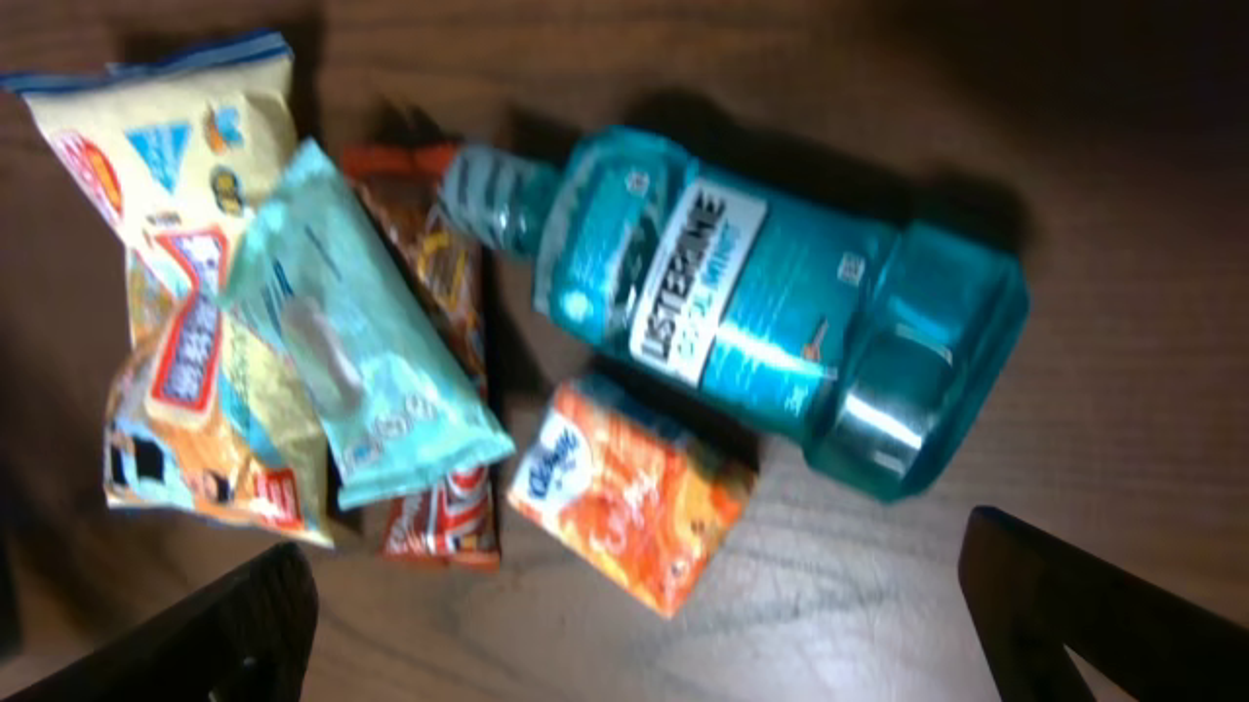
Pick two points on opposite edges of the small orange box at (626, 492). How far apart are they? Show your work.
True span ~ 7.0 cm
Edge pixels: (539, 437), (715, 549)
Span in the image = sqrt((715 - 539)**2 + (549 - 437)**2) = 209 px
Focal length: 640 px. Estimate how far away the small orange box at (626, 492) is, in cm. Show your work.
Distance = focal length * true span / span in the image = 640 * 7.0 / 209 = 21.4 cm
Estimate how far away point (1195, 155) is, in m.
0.16
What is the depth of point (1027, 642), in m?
0.08
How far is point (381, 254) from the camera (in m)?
0.22
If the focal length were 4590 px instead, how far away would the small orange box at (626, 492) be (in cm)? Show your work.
Distance = focal length * true span / span in the image = 4590 * 7.0 / 209 = 153.7 cm
